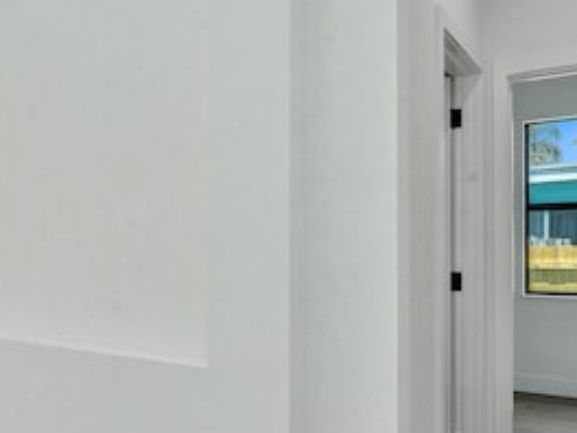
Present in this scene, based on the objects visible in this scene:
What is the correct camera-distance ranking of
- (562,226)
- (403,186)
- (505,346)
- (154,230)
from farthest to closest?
(562,226), (505,346), (154,230), (403,186)

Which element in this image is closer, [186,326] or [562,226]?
[186,326]

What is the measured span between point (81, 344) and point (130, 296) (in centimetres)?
30

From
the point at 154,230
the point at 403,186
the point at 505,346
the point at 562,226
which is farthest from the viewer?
the point at 562,226

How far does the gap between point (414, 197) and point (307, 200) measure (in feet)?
1.54

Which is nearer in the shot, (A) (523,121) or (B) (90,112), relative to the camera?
(B) (90,112)

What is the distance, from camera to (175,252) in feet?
6.47

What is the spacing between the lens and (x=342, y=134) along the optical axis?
1.72m

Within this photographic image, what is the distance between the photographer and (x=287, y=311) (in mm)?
1664

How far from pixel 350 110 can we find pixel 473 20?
1.53 metres

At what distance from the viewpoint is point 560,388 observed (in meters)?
5.41

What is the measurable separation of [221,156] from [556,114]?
178 inches

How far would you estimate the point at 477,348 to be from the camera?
9.64 feet

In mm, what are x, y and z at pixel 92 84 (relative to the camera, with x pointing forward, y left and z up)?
(2195, 718, 476)

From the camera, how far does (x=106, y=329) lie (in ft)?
6.97

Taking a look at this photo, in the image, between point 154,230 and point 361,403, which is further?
point 154,230

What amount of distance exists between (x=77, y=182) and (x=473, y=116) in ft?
6.02

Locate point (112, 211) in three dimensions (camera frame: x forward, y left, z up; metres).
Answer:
(2.12, 0.63, 0.02)

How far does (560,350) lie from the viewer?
5.48 m

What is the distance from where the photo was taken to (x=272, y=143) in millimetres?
1713

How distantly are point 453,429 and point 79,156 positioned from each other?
2.12 m

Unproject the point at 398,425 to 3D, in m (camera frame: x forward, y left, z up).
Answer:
(1.62, -0.28, -0.54)

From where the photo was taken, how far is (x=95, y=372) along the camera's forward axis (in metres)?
2.04
